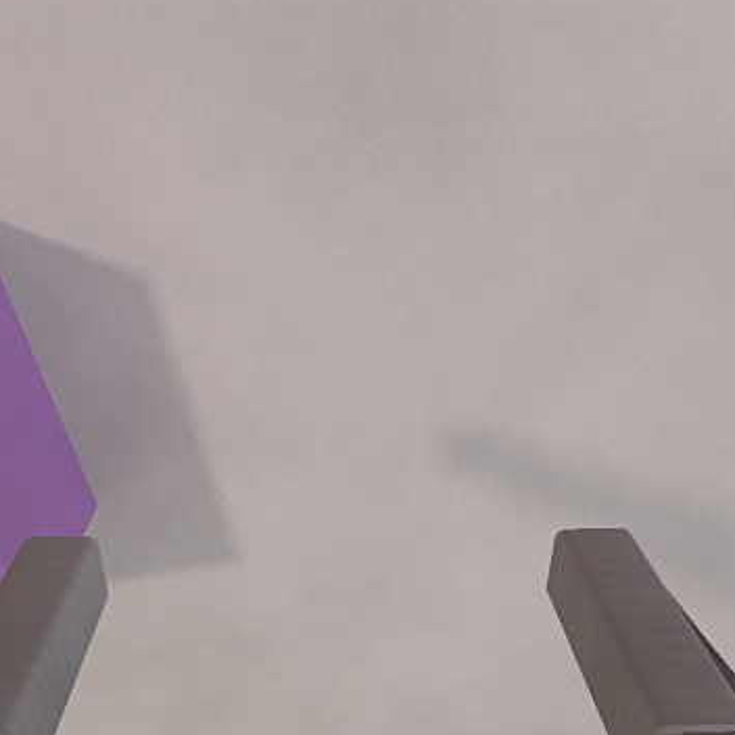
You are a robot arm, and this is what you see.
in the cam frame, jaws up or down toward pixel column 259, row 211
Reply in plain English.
Looks like up.
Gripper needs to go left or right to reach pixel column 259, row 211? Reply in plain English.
Left, judging by the image.
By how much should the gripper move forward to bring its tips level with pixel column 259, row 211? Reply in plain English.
77 mm more.
